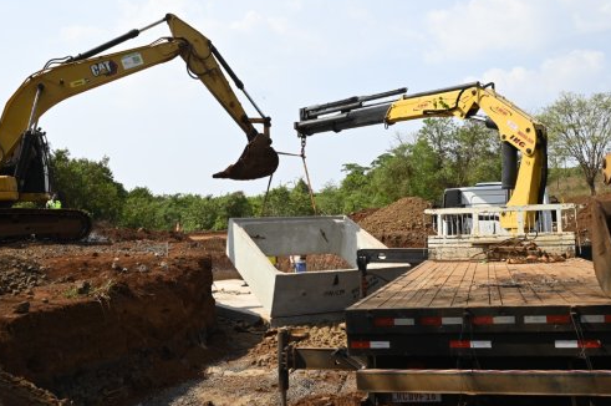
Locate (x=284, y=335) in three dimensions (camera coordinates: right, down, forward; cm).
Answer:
(-20, 123, 655)

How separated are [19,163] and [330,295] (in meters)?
6.86

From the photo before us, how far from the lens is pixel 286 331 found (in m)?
6.53

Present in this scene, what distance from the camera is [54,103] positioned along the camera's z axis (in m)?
14.7

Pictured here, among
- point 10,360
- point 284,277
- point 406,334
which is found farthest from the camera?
point 284,277

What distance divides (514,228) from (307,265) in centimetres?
1001

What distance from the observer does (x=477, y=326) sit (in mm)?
5234

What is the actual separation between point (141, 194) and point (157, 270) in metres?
30.6

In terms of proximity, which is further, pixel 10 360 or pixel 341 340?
pixel 341 340

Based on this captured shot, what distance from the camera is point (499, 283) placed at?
6.82 m

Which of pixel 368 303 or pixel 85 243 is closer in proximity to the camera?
pixel 368 303

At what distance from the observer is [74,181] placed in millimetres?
26092

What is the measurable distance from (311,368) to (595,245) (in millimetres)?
2623

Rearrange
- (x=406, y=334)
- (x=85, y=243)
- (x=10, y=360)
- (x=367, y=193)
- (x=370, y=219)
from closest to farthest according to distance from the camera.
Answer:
1. (x=406, y=334)
2. (x=10, y=360)
3. (x=85, y=243)
4. (x=370, y=219)
5. (x=367, y=193)

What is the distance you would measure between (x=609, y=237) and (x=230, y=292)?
1125 cm

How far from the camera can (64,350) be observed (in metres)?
7.87

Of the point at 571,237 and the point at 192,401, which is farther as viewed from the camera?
the point at 571,237

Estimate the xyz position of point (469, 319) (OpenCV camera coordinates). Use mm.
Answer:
(1217, 861, 5243)

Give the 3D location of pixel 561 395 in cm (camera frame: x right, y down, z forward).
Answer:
(178, 133, 494)

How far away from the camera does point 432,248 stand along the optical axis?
1092 cm

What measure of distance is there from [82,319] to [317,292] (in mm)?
4824

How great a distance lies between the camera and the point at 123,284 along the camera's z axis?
31.8ft

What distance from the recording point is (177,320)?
10421mm
